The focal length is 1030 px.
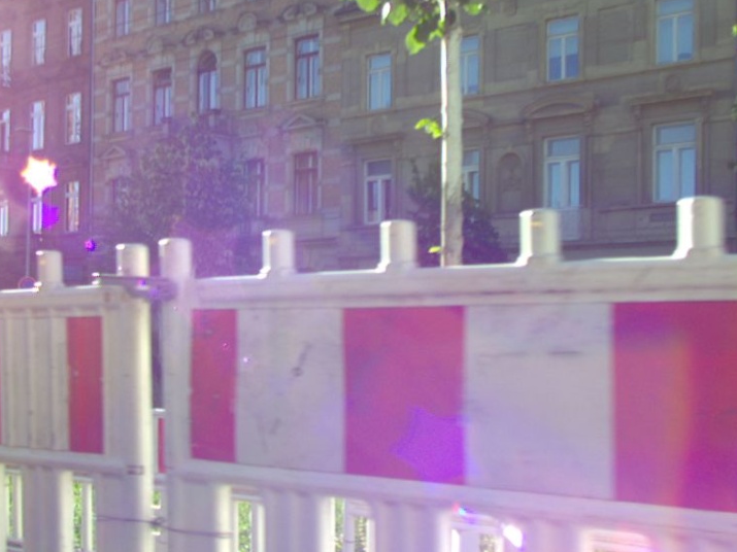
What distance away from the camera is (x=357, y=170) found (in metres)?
34.2

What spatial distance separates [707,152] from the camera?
2860cm

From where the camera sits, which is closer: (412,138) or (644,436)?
(644,436)

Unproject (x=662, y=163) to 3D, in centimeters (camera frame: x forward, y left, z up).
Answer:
(2975, -774, 293)

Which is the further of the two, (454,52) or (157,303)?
(157,303)

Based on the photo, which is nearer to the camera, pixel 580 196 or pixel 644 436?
pixel 644 436

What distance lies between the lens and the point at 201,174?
1752cm

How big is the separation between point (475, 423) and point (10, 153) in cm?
3458

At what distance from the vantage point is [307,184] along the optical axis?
35.6 meters

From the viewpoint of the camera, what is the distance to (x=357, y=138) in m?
34.2

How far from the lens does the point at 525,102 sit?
31.3 meters

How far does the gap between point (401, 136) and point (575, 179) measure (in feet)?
18.4

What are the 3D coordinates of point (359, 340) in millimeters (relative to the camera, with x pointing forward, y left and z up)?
(33804, 393, -2041)

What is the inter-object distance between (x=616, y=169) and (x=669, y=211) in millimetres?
1857

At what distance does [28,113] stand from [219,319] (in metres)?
14.0

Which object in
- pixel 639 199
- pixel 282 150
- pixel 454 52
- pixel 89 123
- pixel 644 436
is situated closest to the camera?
pixel 454 52

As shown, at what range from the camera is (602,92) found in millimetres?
30153

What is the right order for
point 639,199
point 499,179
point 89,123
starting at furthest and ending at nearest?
1. point 89,123
2. point 499,179
3. point 639,199

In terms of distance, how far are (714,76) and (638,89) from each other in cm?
188

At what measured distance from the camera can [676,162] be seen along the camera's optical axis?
29313 mm

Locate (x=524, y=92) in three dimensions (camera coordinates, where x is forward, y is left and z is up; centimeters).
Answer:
(3134, -437, 518)

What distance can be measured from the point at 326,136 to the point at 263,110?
2.77m

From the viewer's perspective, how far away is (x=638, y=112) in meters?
29.5
